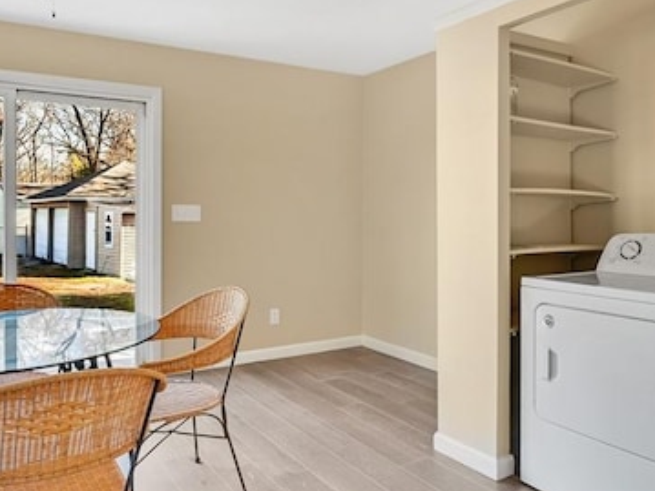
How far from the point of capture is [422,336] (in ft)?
14.1

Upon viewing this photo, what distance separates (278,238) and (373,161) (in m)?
1.09

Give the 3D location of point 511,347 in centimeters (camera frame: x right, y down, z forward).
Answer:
(87, 48, 268)

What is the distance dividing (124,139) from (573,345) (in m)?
3.05

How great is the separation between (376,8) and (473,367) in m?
2.03

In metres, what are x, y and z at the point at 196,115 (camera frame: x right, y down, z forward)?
(-0.97, -0.95, 3.93)

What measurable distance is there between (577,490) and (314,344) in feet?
8.44

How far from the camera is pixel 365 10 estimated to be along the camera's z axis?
3150mm

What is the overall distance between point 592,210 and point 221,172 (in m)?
2.47

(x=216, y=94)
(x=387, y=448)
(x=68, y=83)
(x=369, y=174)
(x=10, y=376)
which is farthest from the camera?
(x=369, y=174)

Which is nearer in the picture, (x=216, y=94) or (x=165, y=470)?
(x=165, y=470)

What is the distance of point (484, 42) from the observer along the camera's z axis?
2607 millimetres

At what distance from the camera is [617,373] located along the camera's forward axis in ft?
7.06

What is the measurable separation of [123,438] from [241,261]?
2.91 m

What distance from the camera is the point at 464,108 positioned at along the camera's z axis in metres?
2.69

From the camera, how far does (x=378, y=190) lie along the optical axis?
15.4 ft

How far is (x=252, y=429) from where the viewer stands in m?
3.01

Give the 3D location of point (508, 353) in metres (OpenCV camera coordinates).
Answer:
(0.83, 0.50, 2.61)

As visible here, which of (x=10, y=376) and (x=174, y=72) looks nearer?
(x=10, y=376)

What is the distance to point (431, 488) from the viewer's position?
245cm

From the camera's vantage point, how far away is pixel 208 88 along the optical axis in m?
3.98

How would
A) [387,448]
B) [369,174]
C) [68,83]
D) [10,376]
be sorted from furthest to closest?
[369,174] > [68,83] > [387,448] > [10,376]

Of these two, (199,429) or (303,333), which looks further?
(303,333)
